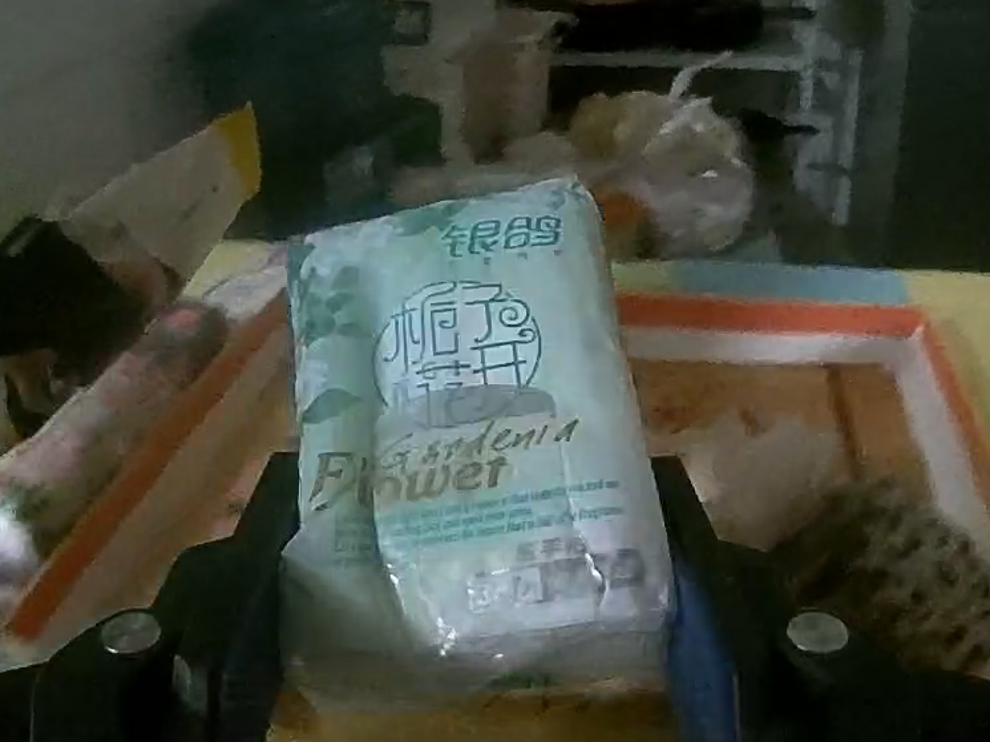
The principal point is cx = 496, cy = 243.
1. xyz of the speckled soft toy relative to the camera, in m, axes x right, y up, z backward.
(0.112, -0.089, -0.195)
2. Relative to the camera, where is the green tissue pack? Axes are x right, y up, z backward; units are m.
(-0.001, -0.021, -0.104)
